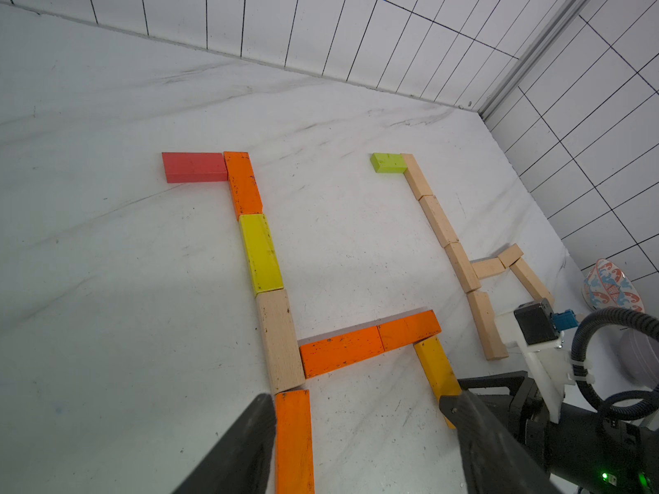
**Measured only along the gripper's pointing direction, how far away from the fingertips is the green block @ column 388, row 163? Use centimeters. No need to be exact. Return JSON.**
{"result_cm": 41}

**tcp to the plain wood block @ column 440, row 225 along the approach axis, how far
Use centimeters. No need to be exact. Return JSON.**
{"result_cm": 35}

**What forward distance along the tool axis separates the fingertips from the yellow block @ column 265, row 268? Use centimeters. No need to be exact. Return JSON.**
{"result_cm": 19}

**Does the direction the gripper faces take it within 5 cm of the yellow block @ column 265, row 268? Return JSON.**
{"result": false}

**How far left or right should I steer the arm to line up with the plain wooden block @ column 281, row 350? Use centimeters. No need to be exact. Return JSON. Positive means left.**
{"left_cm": 7}

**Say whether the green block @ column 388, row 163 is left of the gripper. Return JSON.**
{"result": false}

